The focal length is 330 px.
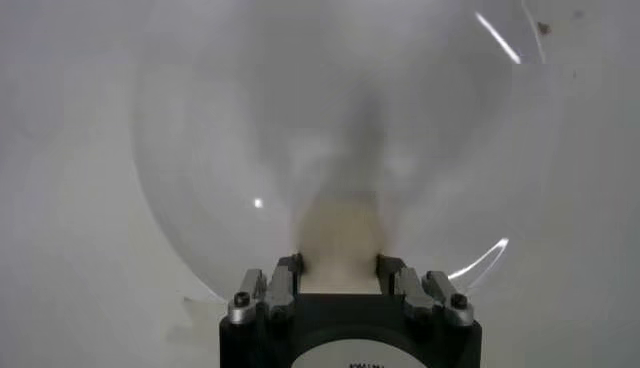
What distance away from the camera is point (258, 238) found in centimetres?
26.8

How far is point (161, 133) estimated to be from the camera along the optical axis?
24.2 centimetres

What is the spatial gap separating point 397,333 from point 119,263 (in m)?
0.242

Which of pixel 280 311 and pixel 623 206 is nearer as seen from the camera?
pixel 280 311

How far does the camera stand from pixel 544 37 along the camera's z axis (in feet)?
0.861

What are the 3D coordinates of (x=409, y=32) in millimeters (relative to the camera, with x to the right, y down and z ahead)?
(65, -115, 246)

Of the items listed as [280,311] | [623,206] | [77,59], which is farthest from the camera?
[623,206]

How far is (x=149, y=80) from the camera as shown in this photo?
23.4cm

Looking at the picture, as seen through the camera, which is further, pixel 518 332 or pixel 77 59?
pixel 518 332

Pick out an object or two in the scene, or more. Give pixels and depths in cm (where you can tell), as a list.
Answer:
- baozi [340, 233]
- plate [301, 101]: 25.0 cm

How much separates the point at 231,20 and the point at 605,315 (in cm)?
40.4

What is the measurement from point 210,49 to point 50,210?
18.6 cm

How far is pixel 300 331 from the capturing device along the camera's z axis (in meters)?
0.142

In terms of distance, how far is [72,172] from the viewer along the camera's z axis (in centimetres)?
26.1

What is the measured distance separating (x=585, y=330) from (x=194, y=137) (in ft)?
1.246

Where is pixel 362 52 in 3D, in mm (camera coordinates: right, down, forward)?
(29, -100, 246)

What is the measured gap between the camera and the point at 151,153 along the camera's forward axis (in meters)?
0.241

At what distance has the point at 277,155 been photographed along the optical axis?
0.850 ft
